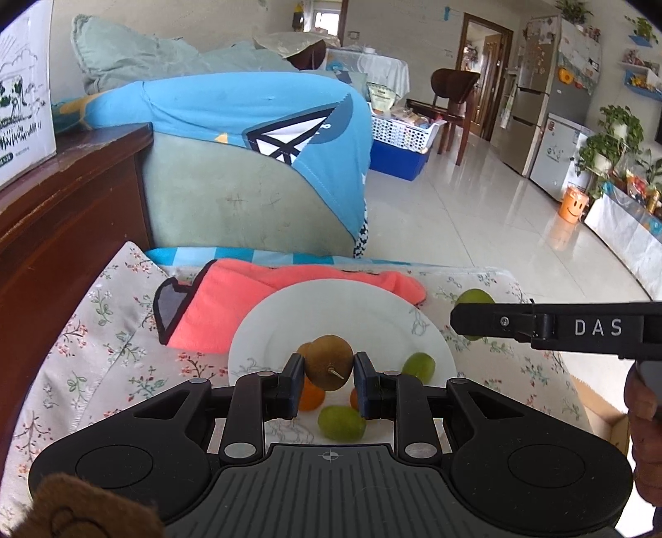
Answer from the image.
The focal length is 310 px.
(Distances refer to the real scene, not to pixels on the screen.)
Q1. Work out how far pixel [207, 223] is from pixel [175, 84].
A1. Pixel [175, 84] lies at a distance from pixel [207, 223] of about 8.2 inches.

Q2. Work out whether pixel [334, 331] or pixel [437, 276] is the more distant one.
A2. Of pixel [334, 331] and pixel [437, 276], the one farther from the camera is pixel [437, 276].

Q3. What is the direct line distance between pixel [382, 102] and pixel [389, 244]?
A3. Straight-line distance, pixel [382, 102] to pixel [389, 244]: 36.2 inches.

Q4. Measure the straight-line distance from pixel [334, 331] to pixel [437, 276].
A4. The 3D distance between pixel [334, 331] and pixel [437, 276] comes to 7.7 inches.

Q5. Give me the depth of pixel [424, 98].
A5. Pixel [424, 98] has a depth from the camera of 122.3 inches.

